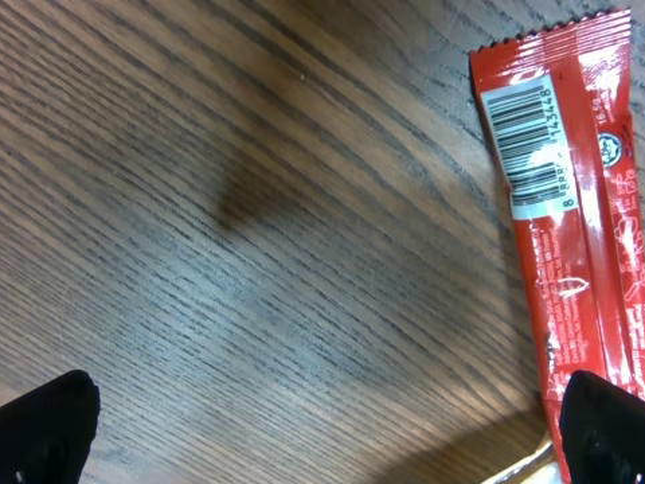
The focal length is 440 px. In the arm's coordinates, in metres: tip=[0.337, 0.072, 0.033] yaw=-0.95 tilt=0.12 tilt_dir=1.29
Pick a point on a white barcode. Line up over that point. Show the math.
White barcode: at (523, 112)
Going straight down, the gripper lands at: (330, 307)
Gap right in the picture ≈ 0.045 m
Gap up in the picture ≈ 0.058 m
Picture right, in the arm's axes = (cos(yaw), sin(yaw)) = (cos(-0.95), sin(-0.95)) = (0.582, -0.813)
Picture up, in the arm's axes = (-sin(yaw), cos(yaw)) = (0.813, 0.582)
Move = gap right · picture right + gap up · picture up = 0.045 · (0.582, -0.813) + 0.058 · (0.813, 0.582) = (0.073, -0.003) m
New position = tip + move = (0.337, 0.072) + (0.073, -0.003) = (0.410, 0.069) m
Length of the move = √(0.073² + (-0.003)²) = 0.073 m
Lined up to begin with (within 0.02 m)? 0.073 ≥ 0.02, so no
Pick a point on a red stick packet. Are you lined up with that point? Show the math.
Red stick packet: at (552, 75)
Going straight down, the gripper lands at: (330, 307)
Gap right in the picture ≈ 0.051 m
Gap up in the picture ≈ 0.067 m
Picture right, in the arm's axes = (cos(yaw), sin(yaw)) = (cos(-0.95), sin(-0.95)) = (0.582, -0.813)
Picture up, in the arm's axes = (-sin(yaw), cos(yaw)) = (0.813, 0.582)
Move = gap right · picture right + gap up · picture up = 0.051 · (0.582, -0.813) + 0.067 · (0.813, 0.582) = (0.084, -0.002) m
New position = tip + move = (0.337, 0.072) + (0.084, -0.002) = (0.421, 0.070) m
Length of the move = √(0.084² + (-0.002)²) = 0.084 m
Lined up (within 0.02 m)? 0.084 ≥ 0.02, so no
